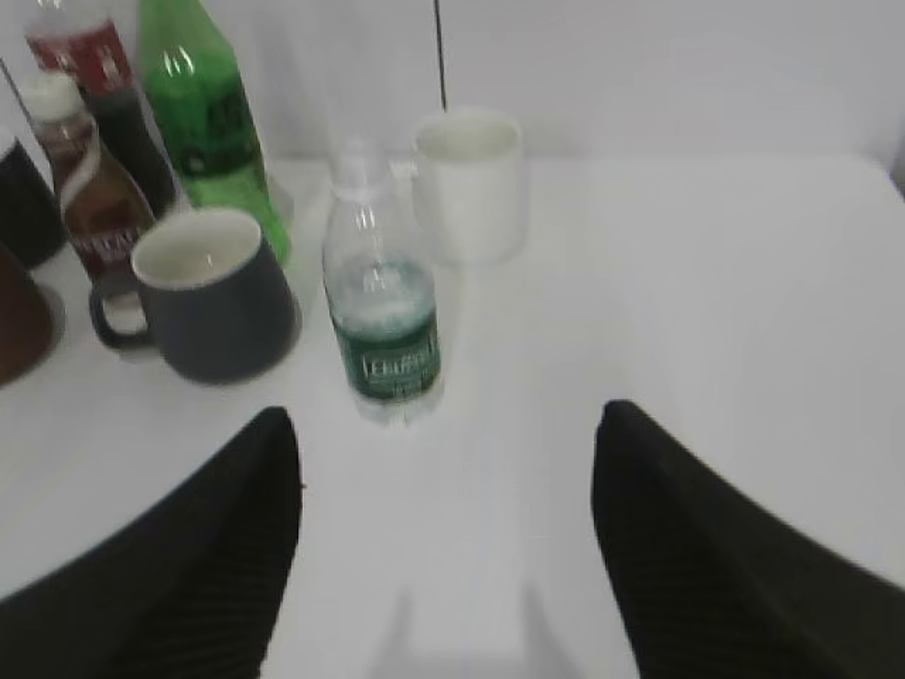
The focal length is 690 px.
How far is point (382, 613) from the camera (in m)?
0.324
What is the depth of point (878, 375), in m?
0.397
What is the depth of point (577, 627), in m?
0.313
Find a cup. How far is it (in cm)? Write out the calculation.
Location: (187, 260)
Edges: (109, 347), (278, 263)
Span in the image = sqrt((278 - 109)^2 + (347 - 263)^2) = 189 px
Real span: about 11.9 cm
Depth = focal length * real span / span in the image = 690 * 11.9 / 189 = 43.4 cm
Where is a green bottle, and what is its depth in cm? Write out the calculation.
Location: (187, 60)
Edges: (165, 145), (252, 119)
Span in the image = sqrt((252 - 165)^2 + (145 - 119)^2) = 91 px
Real span: about 5.7 cm
Depth = focal length * real span / span in the image = 690 * 5.7 / 91 = 43.2 cm
